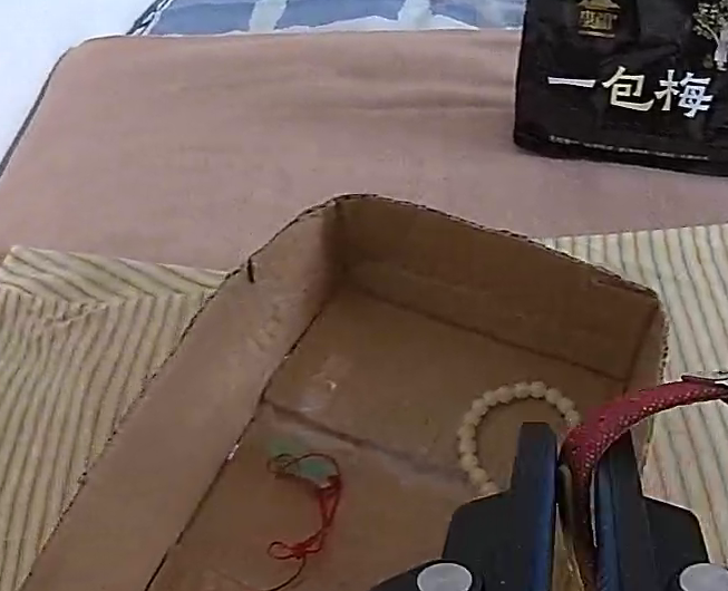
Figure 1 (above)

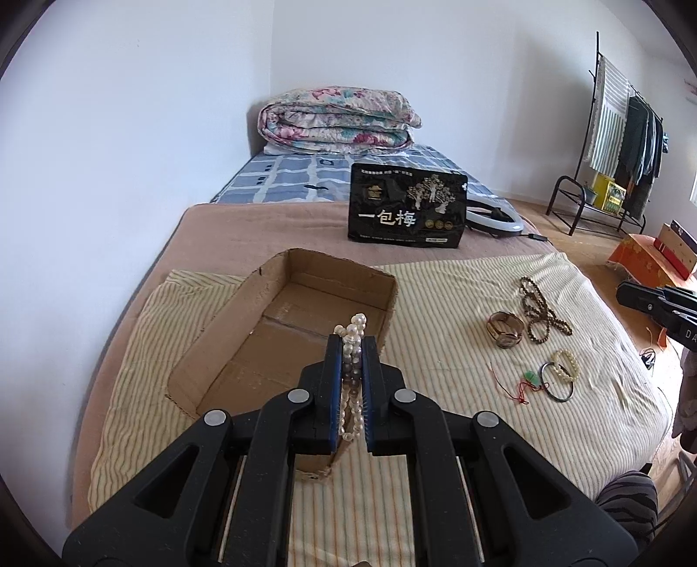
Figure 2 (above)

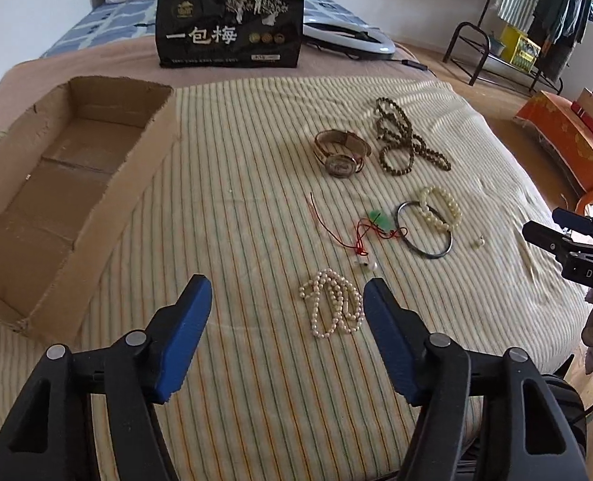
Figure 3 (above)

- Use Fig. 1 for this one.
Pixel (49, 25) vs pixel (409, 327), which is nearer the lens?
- Pixel (409, 327)
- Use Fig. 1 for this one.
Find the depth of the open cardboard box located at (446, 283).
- About 32.7 cm
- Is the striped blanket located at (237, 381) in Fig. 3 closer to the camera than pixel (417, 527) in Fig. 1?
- Yes
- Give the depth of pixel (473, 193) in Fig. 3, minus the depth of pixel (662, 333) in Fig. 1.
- 7.2 cm
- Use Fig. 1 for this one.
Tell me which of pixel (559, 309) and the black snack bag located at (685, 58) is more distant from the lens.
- The black snack bag located at (685, 58)
